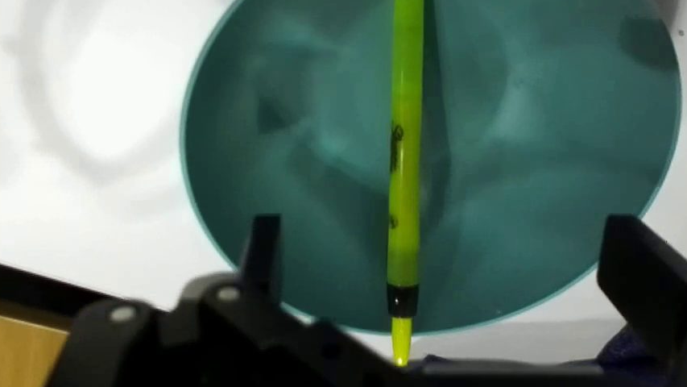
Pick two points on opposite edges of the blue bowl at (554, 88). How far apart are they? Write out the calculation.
Actual size ≈ 16.8 cm
Opposite edges: (184, 118), (678, 118)
Size in the image = 678 − 184 = 494 px
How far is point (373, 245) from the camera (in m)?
0.265
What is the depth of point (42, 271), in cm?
29.9
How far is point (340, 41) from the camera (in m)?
0.242
